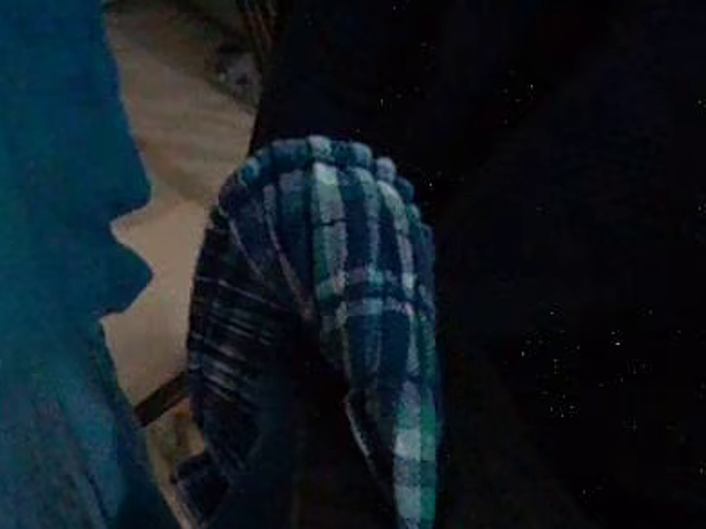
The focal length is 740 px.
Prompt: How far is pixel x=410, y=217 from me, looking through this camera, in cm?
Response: 7.5

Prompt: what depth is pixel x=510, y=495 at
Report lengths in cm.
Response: 6.1

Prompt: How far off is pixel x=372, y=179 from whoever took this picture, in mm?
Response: 75

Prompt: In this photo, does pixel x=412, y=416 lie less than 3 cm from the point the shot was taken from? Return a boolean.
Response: False

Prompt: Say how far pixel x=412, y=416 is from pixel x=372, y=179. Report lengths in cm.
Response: 2.6

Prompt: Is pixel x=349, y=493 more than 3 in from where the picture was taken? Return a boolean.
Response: False

